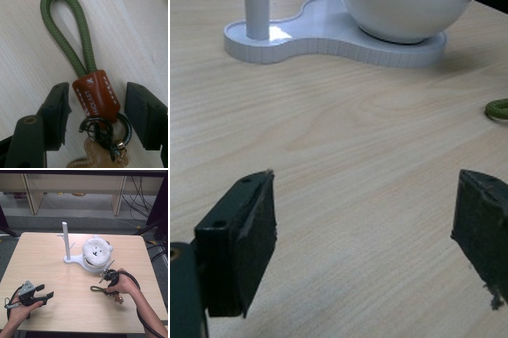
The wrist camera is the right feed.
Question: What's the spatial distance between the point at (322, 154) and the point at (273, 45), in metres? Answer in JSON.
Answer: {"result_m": 0.13}

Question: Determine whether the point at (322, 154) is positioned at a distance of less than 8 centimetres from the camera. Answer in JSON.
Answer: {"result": false}

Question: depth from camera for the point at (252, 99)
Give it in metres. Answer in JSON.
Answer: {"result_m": 0.22}

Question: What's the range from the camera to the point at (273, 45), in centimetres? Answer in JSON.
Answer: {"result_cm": 26}

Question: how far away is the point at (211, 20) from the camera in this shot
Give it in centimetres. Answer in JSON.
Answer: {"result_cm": 31}

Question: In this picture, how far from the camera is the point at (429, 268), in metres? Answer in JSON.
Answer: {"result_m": 0.15}

